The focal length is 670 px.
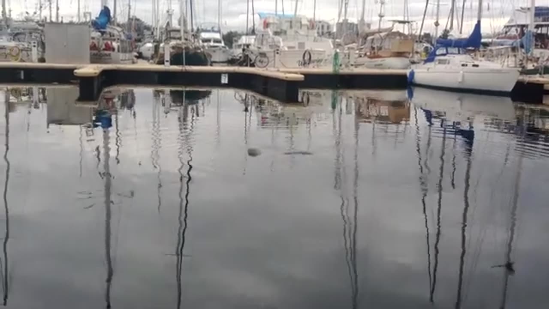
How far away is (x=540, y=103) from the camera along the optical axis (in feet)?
83.1

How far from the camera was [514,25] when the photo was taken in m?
54.6

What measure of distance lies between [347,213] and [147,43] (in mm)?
48346

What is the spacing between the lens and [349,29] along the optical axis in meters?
56.9

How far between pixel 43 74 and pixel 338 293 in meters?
24.5

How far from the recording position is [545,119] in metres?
19.6

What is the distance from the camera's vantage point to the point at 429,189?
9.73 m

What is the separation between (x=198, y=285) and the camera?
5.84 metres

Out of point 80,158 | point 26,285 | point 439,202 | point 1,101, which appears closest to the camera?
point 26,285

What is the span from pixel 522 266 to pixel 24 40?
40102mm

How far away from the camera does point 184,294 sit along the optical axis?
5641mm

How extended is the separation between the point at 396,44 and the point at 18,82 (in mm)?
23112

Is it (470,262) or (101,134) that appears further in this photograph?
(101,134)

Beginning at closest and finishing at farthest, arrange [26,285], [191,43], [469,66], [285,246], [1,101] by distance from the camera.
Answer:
[26,285] → [285,246] → [1,101] → [469,66] → [191,43]

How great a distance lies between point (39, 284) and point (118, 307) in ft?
2.89

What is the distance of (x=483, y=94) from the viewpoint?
1089 inches

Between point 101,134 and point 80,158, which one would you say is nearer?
point 80,158

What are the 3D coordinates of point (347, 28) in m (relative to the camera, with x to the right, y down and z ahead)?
(5.69, -9.89, 52.81)

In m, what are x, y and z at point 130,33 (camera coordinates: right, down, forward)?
(-11.57, -9.71, 54.03)

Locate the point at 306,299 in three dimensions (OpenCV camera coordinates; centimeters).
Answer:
(27, 121, 563)

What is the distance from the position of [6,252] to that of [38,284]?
935mm

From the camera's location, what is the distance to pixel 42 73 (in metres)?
27.7

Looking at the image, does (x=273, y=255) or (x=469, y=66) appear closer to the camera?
(x=273, y=255)
